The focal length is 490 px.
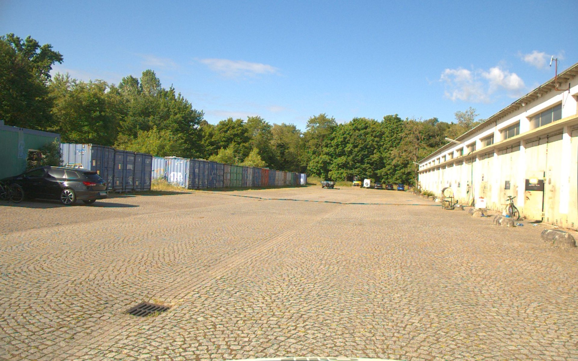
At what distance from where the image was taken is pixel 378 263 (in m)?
9.38

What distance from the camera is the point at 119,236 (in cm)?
1161

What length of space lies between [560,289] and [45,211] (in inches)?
631

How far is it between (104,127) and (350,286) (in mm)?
62862

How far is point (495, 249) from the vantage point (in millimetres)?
11770

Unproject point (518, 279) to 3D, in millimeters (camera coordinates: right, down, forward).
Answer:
(3744, 1617, 8100)

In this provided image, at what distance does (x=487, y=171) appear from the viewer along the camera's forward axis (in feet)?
109

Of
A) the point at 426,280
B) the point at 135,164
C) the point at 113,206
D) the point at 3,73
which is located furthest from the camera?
the point at 3,73

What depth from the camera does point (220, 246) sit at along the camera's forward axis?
11.2 meters

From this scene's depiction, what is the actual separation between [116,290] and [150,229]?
6928 mm

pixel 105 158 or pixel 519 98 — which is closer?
pixel 519 98

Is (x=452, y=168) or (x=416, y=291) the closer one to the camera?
(x=416, y=291)

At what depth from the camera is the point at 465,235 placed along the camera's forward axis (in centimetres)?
1481

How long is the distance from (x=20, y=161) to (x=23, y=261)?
648 inches

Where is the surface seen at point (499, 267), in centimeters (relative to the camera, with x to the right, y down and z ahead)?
(388, 161, 916)

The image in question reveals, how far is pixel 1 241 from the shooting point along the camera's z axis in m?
10.4

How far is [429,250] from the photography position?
37.2 ft

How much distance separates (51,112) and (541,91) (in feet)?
182

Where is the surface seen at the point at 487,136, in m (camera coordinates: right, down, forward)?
(13.64, -2.74, 34.23)

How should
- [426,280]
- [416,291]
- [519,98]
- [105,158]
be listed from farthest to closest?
[105,158], [519,98], [426,280], [416,291]

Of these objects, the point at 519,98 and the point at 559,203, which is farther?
the point at 519,98

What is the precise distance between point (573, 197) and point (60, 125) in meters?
58.6

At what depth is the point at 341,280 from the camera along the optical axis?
7744 millimetres
